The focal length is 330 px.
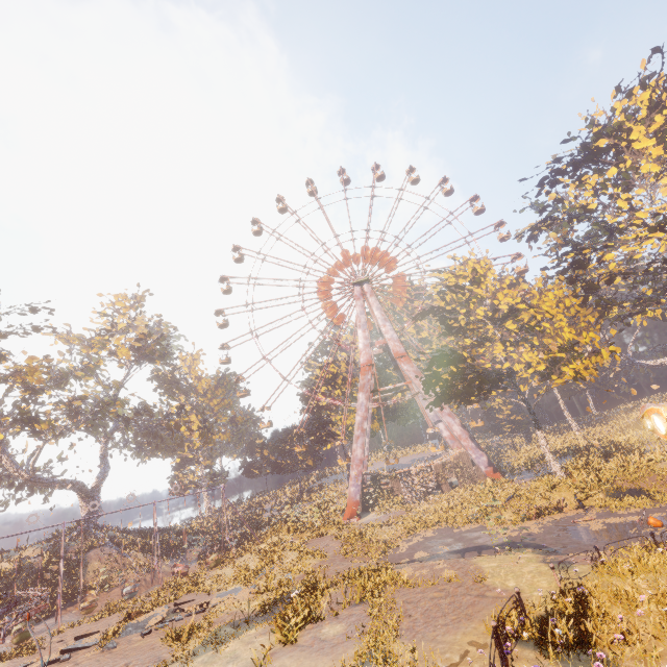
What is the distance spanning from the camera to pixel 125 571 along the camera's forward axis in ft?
96.3

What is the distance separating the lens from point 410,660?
9438 mm

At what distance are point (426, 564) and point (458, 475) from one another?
21255mm

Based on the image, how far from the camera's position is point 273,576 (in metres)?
20.0

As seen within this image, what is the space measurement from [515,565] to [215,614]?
14.8 m

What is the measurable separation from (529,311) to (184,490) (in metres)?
63.5

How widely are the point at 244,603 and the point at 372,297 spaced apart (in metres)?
33.8

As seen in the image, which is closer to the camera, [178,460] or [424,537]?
[424,537]

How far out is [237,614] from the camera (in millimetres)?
15781

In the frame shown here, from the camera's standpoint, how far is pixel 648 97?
28.7 metres

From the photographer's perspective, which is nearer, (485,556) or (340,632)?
(340,632)

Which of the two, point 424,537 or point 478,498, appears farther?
point 478,498

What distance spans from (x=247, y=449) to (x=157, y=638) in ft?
180

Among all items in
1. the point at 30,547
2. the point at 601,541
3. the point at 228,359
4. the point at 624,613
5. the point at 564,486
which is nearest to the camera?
the point at 624,613

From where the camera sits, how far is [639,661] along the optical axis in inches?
299

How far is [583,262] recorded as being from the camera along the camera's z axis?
2936 cm

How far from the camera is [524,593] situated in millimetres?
11445

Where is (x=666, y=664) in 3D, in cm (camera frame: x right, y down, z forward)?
(745, 740, 746)

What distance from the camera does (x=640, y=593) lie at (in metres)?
9.24

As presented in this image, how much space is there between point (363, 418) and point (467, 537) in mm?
17362

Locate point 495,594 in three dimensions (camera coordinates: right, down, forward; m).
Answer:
(5.76, 9.28, 11.85)

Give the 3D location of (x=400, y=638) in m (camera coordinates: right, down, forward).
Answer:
(2.11, 9.59, 10.49)

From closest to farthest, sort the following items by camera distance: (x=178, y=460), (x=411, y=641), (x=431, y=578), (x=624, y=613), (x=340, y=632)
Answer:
(x=624, y=613)
(x=411, y=641)
(x=340, y=632)
(x=431, y=578)
(x=178, y=460)
